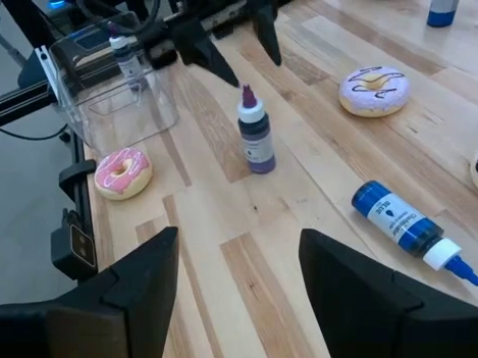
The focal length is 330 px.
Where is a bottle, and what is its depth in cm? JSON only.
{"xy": [414, 231], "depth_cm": 28.7}
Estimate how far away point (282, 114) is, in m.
0.477
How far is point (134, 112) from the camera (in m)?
0.480
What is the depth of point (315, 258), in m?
0.093
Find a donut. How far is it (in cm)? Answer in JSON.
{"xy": [375, 86], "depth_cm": 42.2}
